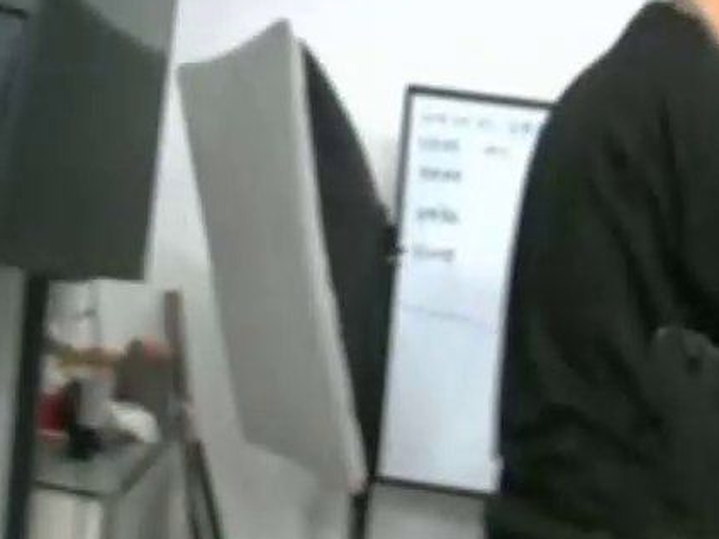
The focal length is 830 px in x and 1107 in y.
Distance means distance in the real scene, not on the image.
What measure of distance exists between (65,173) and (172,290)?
65.30 inches

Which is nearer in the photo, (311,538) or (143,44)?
(143,44)

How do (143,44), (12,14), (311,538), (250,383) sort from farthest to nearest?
(311,538) → (250,383) → (143,44) → (12,14)

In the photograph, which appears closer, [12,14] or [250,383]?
[12,14]

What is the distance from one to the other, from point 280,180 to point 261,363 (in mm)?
391

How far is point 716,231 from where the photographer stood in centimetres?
96.0

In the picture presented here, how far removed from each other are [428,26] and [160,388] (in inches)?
50.36

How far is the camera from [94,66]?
120.6 centimetres

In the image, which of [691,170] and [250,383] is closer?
[691,170]

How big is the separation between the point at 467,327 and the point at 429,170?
16.06 inches

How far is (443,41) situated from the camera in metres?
2.876

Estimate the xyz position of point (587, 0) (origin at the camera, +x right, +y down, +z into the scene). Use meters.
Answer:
(0.732, -0.658, 2.886)

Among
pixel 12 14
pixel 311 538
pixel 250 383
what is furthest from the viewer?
pixel 311 538

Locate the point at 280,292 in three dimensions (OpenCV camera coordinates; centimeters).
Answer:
(-16.8, 3.6, 170.5)

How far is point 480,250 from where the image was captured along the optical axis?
108.24 inches

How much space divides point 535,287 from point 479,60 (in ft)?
6.176

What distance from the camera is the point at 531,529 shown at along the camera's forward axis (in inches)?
40.86

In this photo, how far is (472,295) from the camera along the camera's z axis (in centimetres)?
278.2

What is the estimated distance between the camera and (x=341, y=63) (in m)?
2.854

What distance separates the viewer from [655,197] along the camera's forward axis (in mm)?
1003

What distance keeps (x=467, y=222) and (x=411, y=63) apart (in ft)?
1.491

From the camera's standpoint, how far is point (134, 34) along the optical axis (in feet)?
4.535

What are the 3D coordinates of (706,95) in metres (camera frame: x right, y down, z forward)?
(0.381, -0.143, 0.993)
